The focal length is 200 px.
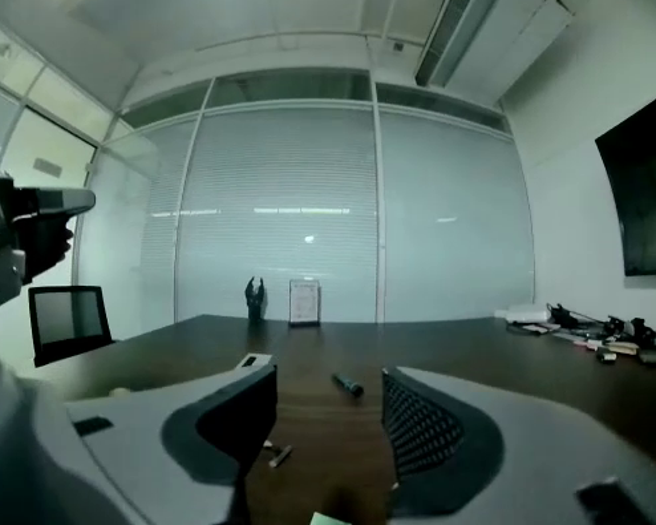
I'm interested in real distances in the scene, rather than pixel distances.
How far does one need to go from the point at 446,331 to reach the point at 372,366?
21.25 inches

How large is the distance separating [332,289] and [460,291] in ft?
2.617

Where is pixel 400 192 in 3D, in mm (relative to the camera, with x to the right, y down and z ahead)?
(442, -431, 1157)

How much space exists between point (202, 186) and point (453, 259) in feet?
5.432

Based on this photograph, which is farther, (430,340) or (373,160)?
(373,160)

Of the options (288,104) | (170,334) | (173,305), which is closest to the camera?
(170,334)

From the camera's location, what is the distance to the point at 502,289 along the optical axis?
1.117m

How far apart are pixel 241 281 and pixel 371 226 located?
818 mm

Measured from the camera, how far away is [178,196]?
1.120 m

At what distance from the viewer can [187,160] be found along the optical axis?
113.3cm

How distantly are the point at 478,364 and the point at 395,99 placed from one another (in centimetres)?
170.0

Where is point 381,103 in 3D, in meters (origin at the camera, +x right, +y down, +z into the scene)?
(0.391, -1.153, 1.214)

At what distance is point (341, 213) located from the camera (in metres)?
1.144

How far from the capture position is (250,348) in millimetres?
629

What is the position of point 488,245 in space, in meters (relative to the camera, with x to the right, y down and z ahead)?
(1.066, -0.121, 1.136)

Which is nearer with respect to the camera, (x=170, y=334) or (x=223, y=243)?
(x=170, y=334)

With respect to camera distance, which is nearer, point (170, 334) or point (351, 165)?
point (170, 334)

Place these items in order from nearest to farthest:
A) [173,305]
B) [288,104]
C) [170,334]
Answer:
[170,334], [173,305], [288,104]

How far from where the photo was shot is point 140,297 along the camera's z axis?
1075mm

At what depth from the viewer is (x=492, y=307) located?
3.637ft

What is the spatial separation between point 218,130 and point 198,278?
1031 mm

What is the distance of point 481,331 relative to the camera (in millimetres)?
803

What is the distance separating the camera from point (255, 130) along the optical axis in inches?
46.11
